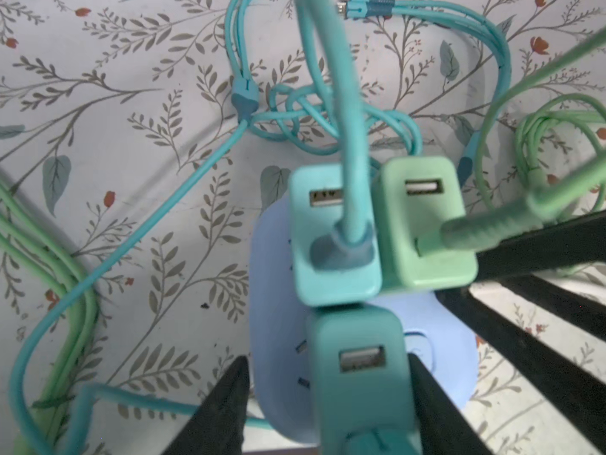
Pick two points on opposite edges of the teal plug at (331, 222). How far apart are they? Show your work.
True size: about 3.9 cm
Opposite edges: (325, 163), (341, 303)
Apparent size = sqrt((341 - 325)^2 + (303 - 163)^2) = 141 px
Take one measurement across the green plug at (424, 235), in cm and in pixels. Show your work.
True size: about 3.8 cm
Opposite edges: (417, 156), (430, 289)
Apparent size = sqrt((430 - 417)^2 + (289 - 156)^2) = 134 px
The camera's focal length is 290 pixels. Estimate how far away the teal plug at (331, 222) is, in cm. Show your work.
Depth = focal length * true size / apparent size = 290 * 3.9 / 141 = 8.0 cm
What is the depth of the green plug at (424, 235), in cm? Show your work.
Depth = focal length * true size / apparent size = 290 * 3.8 / 134 = 8.2 cm
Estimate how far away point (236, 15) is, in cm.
19.4
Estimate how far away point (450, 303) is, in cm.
11.7
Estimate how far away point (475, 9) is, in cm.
21.9
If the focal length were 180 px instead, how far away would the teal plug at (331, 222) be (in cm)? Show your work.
Depth = focal length * true size / apparent size = 180 * 3.9 / 141 = 5.0 cm
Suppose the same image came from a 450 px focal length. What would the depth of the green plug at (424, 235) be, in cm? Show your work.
Depth = focal length * true size / apparent size = 450 * 3.8 / 134 = 12.8 cm
